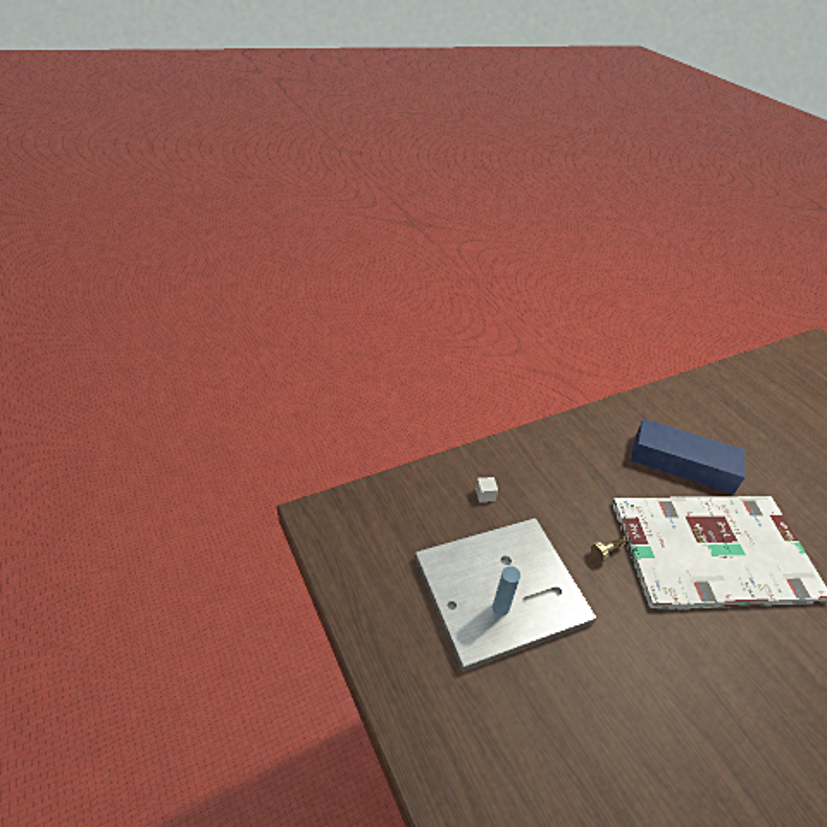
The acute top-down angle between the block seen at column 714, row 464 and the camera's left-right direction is 23°.
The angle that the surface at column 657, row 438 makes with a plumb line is 89°.
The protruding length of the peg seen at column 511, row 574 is 5.4 cm.
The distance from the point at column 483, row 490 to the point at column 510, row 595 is 13.9 cm.
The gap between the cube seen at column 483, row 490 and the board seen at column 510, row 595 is 3.9 cm.
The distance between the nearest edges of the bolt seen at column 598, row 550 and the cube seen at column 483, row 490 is 10.7 cm.
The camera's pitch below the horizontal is 43°.
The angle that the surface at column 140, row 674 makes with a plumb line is 90°.
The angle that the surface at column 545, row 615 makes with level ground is 0°.
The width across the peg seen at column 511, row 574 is 1.6 cm.
